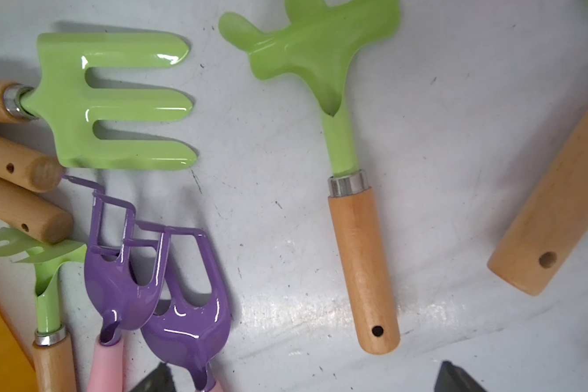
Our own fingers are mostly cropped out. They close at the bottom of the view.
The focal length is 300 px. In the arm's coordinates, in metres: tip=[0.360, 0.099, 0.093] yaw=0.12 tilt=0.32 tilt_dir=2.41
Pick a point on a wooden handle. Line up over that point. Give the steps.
Wooden handle: pixel (362, 252)
Where the gripper would land: (340, 277)
Gap right in the image: about 0.013 m
Gap up in the image: about 0.023 m
Image right, in the arm's axes = (cos(yaw), sin(yaw)) = (cos(0.12), sin(0.12)) = (0.993, 0.120)
Image up, in the arm's axes = (-sin(yaw), cos(yaw)) = (-0.120, 0.993)
Move = gap right * image right + gap up * image up = 0.013 * (0.993, 0.120) + 0.023 * (-0.120, 0.993) = (0.010, 0.024) m
New position = tip + move = (0.360, 0.099) + (0.010, 0.024) = (0.370, 0.123) m
Length of the move = sqrt(0.010^2 + 0.024^2) = 0.026 m
Lined up already (within 0.02 m)? 0.026 >= 0.02, so no
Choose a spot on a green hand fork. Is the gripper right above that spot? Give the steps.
Green hand fork: pixel (109, 100)
Where the gripper would land: (340, 277)
Gap right in the image: about -0.132 m
Gap up in the image: about 0.091 m
Image right, in the arm's axes = (cos(yaw), sin(yaw)) = (cos(0.12), sin(0.12)) = (0.993, 0.120)
Image up, in the arm's axes = (-sin(yaw), cos(yaw)) = (-0.120, 0.993)
Move = gap right * image right + gap up * image up = -0.132 * (0.993, 0.120) + 0.091 * (-0.120, 0.993) = (-0.142, 0.075) m
New position = tip + move = (0.360, 0.099) + (-0.142, 0.075) = (0.218, 0.174) m
Length of the move = sqrt((-0.142)^2 + 0.075^2) = 0.161 m
Lined up (within 0.02 m)? 0.161 >= 0.02, so no
